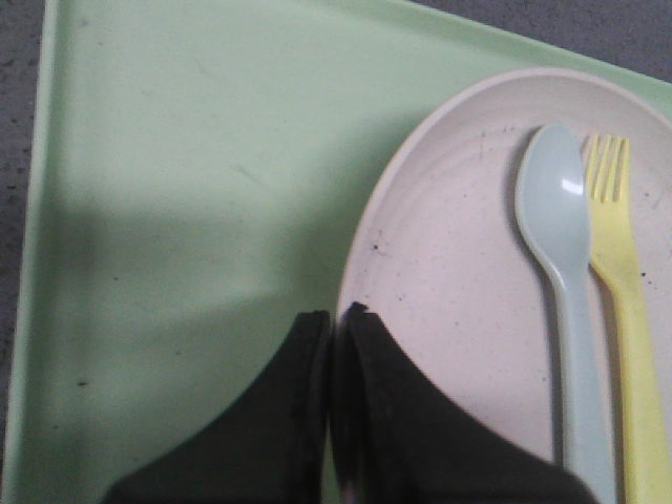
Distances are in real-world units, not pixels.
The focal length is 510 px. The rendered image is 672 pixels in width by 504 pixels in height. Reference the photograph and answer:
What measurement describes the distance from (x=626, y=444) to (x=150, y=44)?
0.219m

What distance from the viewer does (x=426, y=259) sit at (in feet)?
0.567

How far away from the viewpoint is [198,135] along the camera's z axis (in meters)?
0.168

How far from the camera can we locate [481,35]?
0.247 meters

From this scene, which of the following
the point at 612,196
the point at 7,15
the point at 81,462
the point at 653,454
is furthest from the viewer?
the point at 612,196

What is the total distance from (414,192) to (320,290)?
0.045 m

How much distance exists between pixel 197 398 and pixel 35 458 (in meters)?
0.039

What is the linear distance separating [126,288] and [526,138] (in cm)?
15.2

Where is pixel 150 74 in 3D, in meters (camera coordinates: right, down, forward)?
(-0.060, -0.050, 0.168)

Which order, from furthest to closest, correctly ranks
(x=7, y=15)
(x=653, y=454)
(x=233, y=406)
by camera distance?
(x=653, y=454) > (x=7, y=15) > (x=233, y=406)

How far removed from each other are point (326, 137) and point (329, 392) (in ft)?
0.346

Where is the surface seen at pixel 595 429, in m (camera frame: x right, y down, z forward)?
(0.093, 0.072, 0.186)

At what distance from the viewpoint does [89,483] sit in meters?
0.123

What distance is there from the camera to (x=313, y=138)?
188 mm

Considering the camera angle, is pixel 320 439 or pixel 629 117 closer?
pixel 320 439

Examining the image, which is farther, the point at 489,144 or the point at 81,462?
the point at 489,144

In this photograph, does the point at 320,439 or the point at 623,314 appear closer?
the point at 320,439

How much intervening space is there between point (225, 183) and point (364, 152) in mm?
58

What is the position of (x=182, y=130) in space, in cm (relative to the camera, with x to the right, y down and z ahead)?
(-5.0, -3.1, 16.6)

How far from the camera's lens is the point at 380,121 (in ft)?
0.677

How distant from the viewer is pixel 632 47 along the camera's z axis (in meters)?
0.338

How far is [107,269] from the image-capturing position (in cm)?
14.1

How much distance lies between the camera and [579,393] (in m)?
0.187
